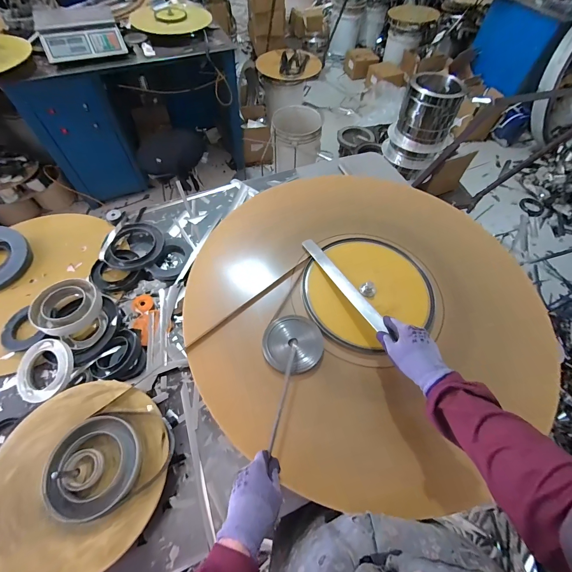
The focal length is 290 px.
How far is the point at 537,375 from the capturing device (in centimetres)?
60.6

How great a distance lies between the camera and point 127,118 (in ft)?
6.545

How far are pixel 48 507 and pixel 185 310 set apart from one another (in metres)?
0.377

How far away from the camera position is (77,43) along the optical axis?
1.316 metres

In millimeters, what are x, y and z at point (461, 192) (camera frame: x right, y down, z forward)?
(1093, -582, 1785)

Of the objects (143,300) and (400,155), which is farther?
(400,155)

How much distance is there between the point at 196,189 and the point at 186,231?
829mm

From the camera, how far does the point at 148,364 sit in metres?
0.620

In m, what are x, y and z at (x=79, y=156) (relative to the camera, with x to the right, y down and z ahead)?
(-1.140, -0.713, 1.580)

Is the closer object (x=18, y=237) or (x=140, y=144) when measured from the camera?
(x=18, y=237)

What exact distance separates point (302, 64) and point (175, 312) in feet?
7.429

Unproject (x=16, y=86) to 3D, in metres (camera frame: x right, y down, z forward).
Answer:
(-1.234, -0.912, 1.314)

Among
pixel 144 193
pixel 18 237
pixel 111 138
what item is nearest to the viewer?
pixel 18 237

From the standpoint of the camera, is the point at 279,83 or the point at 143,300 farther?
the point at 279,83

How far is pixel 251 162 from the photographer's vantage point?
2.110m

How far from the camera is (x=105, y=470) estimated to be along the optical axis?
48.8 centimetres

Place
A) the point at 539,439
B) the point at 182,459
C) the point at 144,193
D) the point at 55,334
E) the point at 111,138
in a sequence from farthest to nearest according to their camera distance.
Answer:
the point at 144,193
the point at 111,138
the point at 55,334
the point at 182,459
the point at 539,439

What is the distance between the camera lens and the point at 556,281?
1.748m

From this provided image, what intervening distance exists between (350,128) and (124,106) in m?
1.570

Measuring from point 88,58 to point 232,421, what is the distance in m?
1.754

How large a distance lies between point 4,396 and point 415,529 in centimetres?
79.1

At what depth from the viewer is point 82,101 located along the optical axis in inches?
56.51

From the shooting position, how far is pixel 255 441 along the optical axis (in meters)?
0.504
